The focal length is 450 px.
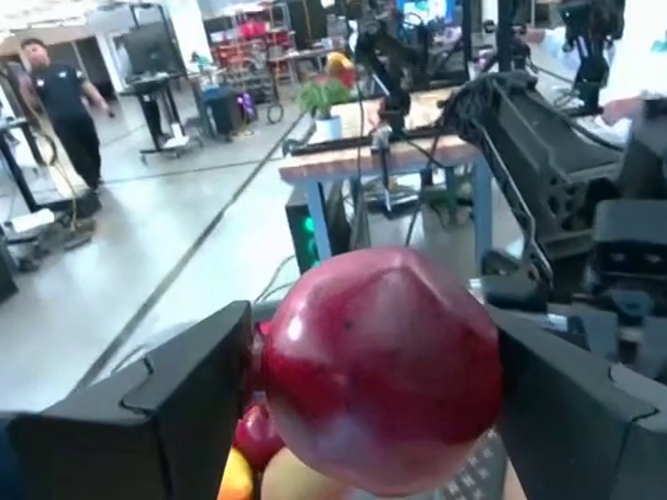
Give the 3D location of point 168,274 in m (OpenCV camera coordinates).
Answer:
(-1.019, 0.151, 2.754)

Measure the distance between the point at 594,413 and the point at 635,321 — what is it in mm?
281

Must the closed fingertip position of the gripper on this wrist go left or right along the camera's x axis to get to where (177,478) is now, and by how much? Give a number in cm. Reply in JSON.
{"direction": "left", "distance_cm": 3.1}

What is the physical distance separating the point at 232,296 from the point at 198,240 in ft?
2.996

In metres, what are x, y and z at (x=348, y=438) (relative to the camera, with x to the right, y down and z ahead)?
(0.002, 0.030, 0.072)

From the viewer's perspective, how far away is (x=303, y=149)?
1.620m

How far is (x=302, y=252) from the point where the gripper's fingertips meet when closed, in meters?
2.071

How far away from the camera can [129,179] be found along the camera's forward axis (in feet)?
15.783

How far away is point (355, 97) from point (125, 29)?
13.290 ft

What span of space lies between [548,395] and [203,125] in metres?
5.517

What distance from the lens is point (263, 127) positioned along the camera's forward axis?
5.441m

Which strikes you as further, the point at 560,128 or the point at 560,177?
the point at 560,128

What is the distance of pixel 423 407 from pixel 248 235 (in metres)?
3.040

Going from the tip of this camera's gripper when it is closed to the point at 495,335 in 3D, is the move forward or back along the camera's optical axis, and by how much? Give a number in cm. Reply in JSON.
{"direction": "back", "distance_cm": 2.1}

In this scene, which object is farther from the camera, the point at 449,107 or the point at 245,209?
the point at 245,209

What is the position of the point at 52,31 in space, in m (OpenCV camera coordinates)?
(-2.713, -2.108, 4.247)

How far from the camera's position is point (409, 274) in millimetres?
80

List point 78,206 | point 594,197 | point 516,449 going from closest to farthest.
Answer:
point 516,449, point 594,197, point 78,206

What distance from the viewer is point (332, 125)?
169.6 cm

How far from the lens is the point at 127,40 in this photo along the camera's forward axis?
4.716 metres

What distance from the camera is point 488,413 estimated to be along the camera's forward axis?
0.079 metres

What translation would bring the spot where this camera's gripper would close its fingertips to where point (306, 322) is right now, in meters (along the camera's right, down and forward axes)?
(-0.013, -0.007, -0.031)

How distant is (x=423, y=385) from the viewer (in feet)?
0.236

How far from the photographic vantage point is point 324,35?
16.787 ft

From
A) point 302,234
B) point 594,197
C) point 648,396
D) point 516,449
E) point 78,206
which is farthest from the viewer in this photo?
point 78,206

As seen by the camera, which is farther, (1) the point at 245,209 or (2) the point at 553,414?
(1) the point at 245,209

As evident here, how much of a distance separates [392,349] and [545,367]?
0.089 ft
